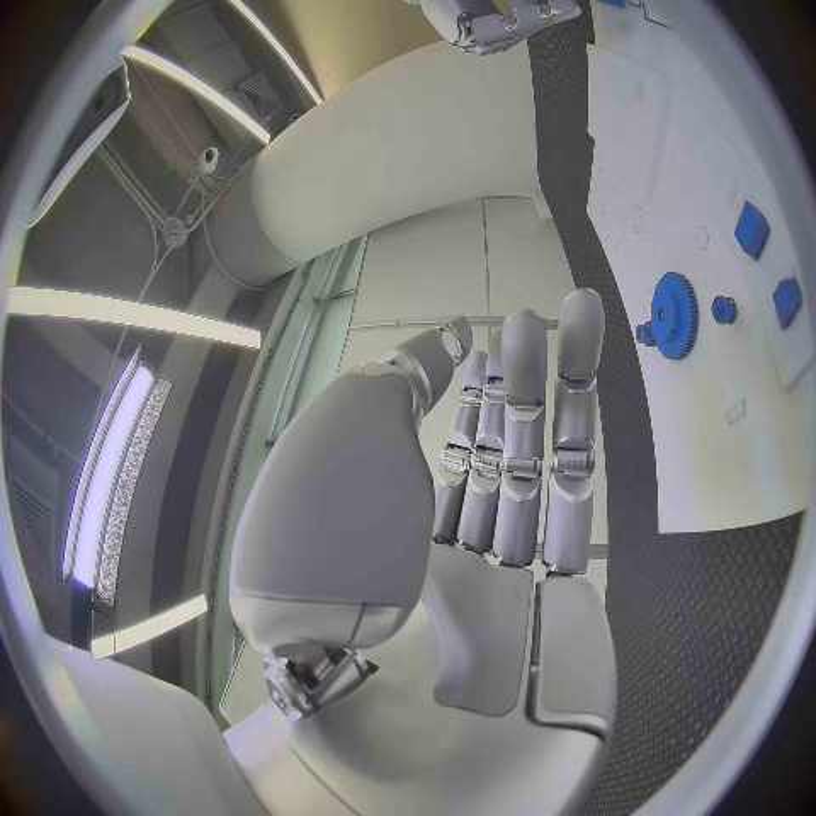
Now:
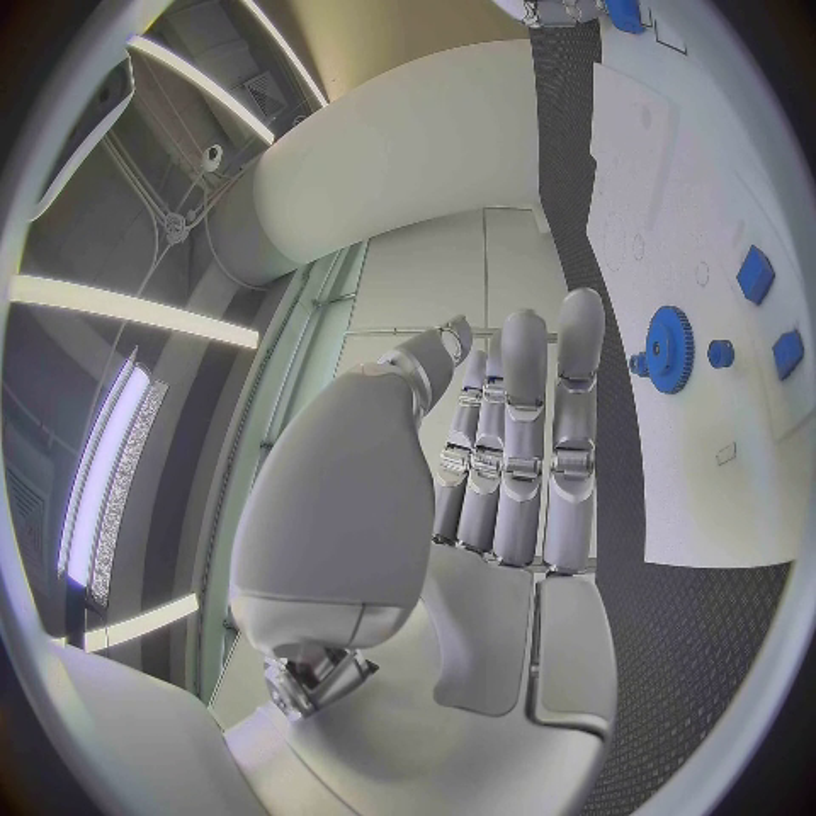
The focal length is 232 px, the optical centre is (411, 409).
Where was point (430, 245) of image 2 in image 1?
[430, 237]
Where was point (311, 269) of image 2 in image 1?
[312, 267]
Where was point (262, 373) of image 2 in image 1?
[266, 372]
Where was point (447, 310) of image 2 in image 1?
[449, 302]
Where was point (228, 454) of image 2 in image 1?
[234, 455]
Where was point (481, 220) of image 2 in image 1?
[481, 209]
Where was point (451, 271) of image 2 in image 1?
[452, 261]
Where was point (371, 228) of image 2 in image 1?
[370, 222]
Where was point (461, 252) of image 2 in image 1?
[461, 242]
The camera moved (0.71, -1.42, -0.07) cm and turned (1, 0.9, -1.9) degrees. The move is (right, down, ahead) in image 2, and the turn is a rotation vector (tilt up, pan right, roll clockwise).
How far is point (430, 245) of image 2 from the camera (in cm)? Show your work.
Same point in image 1: (430, 237)
Lens distortion: too large to triangulate
Estimated depth ≈ 140.6 cm
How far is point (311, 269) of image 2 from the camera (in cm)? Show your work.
Same point in image 1: (312, 267)
Lens distortion: too large to triangulate
Estimated depth ≈ 189.7 cm
